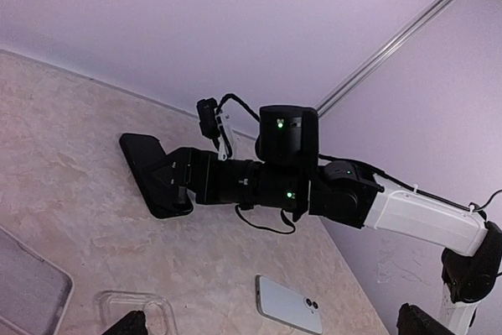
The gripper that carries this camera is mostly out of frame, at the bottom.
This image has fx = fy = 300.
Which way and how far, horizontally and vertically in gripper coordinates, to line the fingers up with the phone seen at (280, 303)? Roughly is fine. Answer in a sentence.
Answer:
Aligning the claw with the phone seen at (280, 303) in gripper coordinates takes 2 centimeters right and 28 centimeters down.
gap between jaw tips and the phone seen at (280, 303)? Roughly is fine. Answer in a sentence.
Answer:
The phone seen at (280, 303) sits 37 centimeters from the gripper's fingertips.
